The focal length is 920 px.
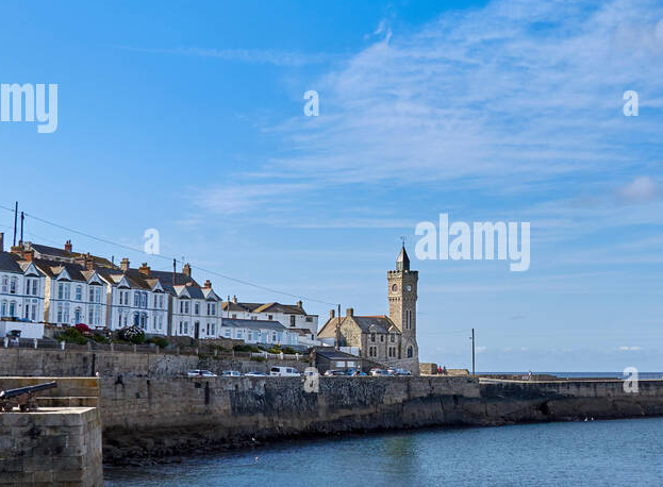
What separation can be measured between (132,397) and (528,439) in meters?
27.2

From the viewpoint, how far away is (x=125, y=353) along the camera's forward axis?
2331 inches

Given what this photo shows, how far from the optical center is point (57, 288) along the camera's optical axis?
80887mm

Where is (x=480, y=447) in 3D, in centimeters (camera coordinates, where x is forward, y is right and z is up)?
(5674, 931, -1282)

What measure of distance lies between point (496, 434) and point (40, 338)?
106ft

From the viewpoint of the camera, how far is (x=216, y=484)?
36.7 metres

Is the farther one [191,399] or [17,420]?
[191,399]

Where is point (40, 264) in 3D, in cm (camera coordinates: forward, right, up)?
(8114, -2372, -187)

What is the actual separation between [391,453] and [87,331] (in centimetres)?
2625

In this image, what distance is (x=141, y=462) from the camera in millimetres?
44759

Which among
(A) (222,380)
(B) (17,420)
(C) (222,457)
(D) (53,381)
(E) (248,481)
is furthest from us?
(A) (222,380)

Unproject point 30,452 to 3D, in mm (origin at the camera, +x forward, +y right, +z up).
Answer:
(19800, -6068, -4305)

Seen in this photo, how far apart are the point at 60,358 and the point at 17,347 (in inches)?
96.3

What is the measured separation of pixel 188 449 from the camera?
1974 inches

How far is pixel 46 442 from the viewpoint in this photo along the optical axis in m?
19.8

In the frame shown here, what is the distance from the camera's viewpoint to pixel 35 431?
1986 centimetres

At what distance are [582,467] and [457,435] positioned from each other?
76.0 ft

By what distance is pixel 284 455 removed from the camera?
164 ft

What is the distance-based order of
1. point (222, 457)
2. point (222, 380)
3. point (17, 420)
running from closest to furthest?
point (17, 420) → point (222, 457) → point (222, 380)

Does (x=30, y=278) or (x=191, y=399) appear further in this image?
(x=30, y=278)

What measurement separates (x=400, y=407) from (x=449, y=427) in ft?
15.3

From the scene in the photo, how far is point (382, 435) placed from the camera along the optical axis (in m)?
66.5

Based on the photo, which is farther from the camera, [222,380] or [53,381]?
[222,380]
